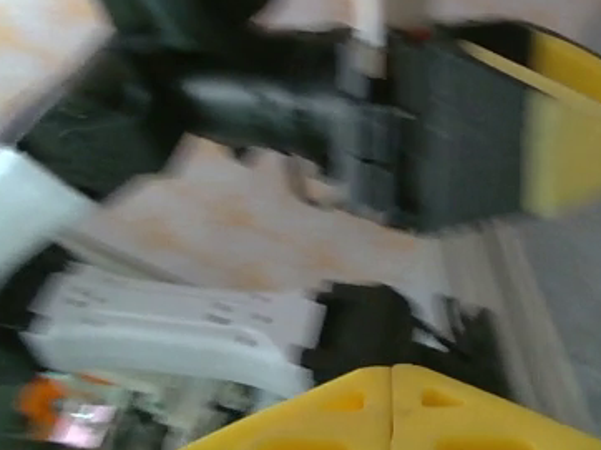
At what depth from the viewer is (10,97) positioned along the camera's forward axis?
2.405 ft

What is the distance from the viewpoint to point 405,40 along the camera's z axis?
203 millimetres

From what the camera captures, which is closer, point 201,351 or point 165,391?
point 201,351

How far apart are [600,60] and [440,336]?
28.8cm

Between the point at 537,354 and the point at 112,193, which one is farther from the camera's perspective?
the point at 537,354

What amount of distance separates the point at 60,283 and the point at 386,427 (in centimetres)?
43.3

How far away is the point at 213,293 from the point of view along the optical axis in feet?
1.564

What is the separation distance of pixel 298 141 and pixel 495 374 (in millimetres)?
300

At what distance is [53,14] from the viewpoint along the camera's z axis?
0.682 metres

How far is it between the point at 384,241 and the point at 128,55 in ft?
1.759

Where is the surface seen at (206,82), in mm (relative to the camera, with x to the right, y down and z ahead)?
(-39, -61, 280)

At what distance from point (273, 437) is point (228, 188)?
699 mm

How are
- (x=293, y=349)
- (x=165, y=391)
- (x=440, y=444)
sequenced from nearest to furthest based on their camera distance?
(x=440, y=444) → (x=293, y=349) → (x=165, y=391)

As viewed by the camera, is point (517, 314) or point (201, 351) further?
point (517, 314)

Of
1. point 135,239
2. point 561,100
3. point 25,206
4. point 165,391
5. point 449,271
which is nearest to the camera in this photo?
point 561,100

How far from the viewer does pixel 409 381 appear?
0.086 meters

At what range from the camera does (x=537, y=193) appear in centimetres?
18.9

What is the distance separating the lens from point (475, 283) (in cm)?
60.1

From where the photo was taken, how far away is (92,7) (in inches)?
26.53

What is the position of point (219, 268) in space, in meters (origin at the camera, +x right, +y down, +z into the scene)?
(-0.095, 0.051, 0.824)

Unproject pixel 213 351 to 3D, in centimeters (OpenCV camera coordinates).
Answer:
(-5.6, 8.2, 45.4)

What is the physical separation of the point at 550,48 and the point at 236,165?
21.69 inches

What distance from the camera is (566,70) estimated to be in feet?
0.721
